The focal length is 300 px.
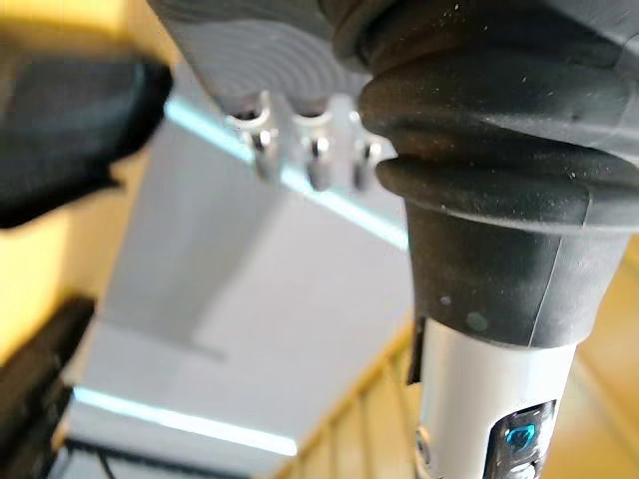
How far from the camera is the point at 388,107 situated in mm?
69

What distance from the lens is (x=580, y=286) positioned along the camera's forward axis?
0.231 ft

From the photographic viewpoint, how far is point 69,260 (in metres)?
0.400

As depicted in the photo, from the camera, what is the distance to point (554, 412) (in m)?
0.088

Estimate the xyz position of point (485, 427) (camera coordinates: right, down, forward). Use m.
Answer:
(0.045, 0.051, 0.086)

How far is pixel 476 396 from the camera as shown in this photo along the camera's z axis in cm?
8.5

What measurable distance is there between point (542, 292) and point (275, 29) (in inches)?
3.70

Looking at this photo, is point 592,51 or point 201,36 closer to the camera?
point 592,51

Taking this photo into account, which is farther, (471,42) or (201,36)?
(201,36)

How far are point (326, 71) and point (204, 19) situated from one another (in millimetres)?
36

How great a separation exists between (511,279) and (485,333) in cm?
1.7

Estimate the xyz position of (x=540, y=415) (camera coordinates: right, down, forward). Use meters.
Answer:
(0.060, 0.047, 0.085)

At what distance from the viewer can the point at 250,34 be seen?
8.2cm

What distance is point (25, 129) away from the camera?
209 millimetres

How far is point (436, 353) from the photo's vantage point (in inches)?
3.51

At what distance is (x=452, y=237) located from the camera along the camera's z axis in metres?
0.074

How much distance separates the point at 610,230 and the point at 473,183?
0.029 m

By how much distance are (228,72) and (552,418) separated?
0.143 metres

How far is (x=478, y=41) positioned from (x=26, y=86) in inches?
10.93

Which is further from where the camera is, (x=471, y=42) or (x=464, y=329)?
(x=464, y=329)

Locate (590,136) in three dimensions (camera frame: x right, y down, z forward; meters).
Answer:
(0.047, -0.020, 0.054)
